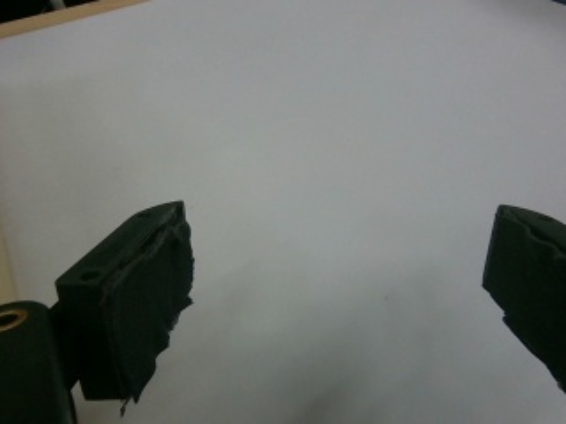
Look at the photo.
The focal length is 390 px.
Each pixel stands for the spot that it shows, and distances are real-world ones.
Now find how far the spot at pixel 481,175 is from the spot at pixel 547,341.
16 cm

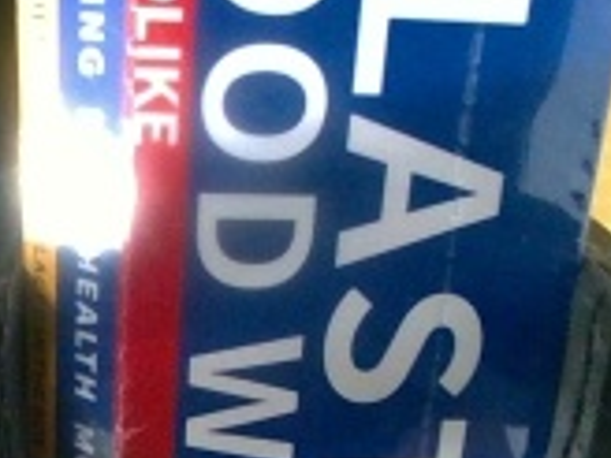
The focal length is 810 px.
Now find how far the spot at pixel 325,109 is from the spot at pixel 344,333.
2 cm

